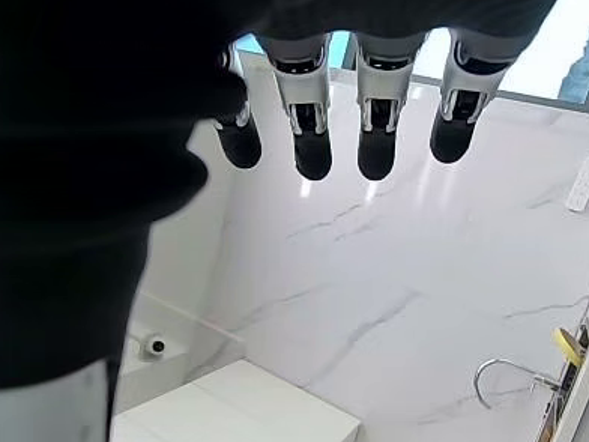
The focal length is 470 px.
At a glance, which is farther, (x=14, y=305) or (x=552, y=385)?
(x=552, y=385)

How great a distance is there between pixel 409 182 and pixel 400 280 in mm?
411

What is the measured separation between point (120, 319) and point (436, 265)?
1900 millimetres

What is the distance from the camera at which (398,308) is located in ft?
6.38

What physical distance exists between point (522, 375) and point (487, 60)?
1.90 metres

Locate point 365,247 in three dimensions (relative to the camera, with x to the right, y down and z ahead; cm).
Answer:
(31.0, 11.5, 202.3)

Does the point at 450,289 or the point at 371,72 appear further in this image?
the point at 450,289

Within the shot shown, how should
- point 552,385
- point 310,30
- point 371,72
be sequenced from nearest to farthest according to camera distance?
point 310,30
point 371,72
point 552,385

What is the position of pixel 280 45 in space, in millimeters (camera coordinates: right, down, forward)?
(-3, -43, 120)

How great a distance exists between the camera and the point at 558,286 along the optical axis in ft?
5.44

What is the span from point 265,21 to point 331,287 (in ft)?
6.75

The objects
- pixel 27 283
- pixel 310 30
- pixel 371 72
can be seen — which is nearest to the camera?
pixel 27 283

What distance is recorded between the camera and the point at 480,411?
5.852ft

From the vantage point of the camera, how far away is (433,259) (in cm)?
187.7

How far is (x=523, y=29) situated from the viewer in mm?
87

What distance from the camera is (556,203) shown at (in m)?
1.67

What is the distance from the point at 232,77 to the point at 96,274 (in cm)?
3.5

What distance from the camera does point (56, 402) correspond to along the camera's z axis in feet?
0.22

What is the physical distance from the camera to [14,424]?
66mm

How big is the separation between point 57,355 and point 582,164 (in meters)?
1.90

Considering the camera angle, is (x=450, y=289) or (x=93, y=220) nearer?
(x=93, y=220)

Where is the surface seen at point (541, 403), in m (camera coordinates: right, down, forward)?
(0.917, 0.679, 1.678)

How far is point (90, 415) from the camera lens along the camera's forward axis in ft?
0.24
